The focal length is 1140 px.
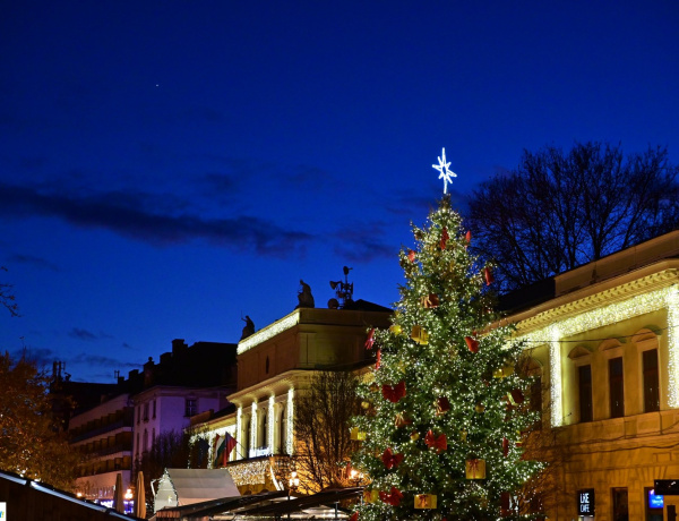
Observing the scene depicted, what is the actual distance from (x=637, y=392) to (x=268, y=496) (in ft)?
33.7

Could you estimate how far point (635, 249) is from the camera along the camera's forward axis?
102ft

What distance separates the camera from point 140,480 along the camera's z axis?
44812 millimetres

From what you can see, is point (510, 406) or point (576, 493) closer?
point (510, 406)

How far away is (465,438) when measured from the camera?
25.5m

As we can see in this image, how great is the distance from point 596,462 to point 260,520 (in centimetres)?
985

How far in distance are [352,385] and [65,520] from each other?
35695mm

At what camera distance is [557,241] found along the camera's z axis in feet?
164

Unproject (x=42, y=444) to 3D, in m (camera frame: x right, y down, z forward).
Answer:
(-10.55, 6.53, 40.31)

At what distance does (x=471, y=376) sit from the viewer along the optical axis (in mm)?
25891

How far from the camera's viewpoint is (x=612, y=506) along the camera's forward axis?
31297 millimetres

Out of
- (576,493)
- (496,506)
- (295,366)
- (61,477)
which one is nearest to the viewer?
(496,506)

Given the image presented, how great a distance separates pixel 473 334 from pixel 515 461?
305 cm

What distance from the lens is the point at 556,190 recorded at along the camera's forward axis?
50.4 m

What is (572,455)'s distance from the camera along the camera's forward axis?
3331 cm

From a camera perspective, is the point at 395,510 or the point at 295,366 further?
the point at 295,366

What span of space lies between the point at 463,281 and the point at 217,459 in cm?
3625

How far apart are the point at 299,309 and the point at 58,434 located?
46.1 feet

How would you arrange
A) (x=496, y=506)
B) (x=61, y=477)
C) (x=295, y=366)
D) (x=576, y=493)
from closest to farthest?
(x=496, y=506), (x=576, y=493), (x=61, y=477), (x=295, y=366)

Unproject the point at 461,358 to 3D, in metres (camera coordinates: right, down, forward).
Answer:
(2.81, 2.26, 26.19)

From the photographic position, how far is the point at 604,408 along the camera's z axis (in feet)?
106

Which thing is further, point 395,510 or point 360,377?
point 360,377

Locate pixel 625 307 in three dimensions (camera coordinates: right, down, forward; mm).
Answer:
(7839, 1288, 31156)
